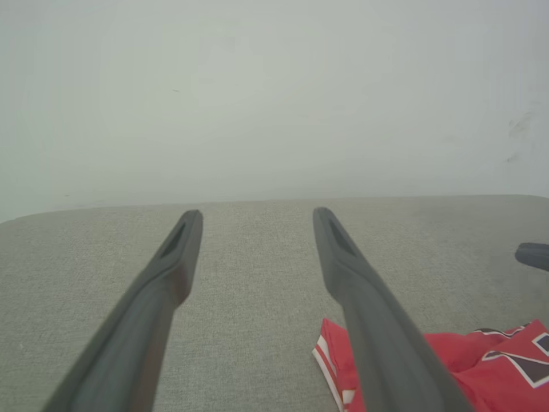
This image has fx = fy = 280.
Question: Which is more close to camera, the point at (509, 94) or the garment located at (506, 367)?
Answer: The garment located at (506, 367) is nearer the lens.

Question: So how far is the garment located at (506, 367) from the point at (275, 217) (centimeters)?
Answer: Looks like 31.3 centimeters.

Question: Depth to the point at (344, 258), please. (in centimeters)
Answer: Maybe 8.1 centimeters.

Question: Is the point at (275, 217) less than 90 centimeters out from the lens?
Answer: Yes.

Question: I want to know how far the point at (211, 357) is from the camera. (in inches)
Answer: Depth: 9.5 inches.

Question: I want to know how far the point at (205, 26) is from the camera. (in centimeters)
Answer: I'd say 50.1 centimeters.

